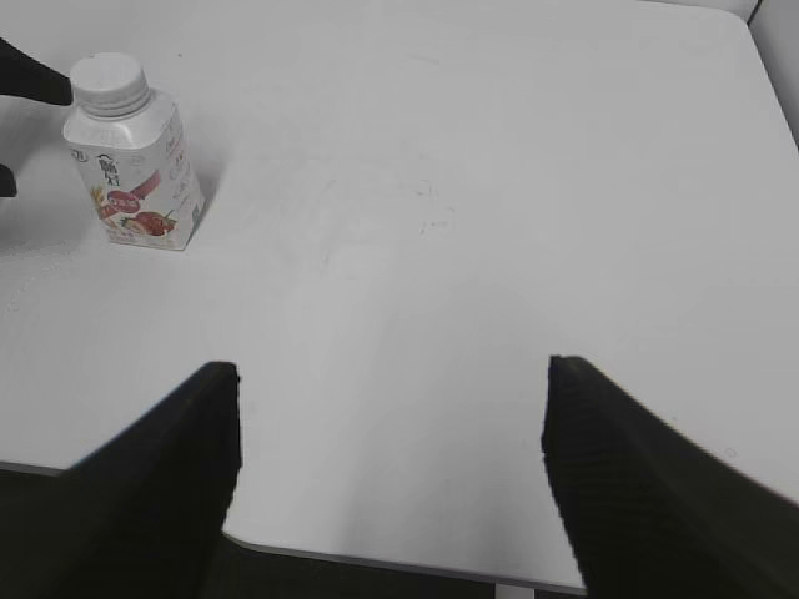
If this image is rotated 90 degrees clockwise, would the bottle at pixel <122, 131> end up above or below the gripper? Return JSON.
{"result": "above"}
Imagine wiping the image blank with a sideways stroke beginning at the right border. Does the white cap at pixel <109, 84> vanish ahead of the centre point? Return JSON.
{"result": "no"}
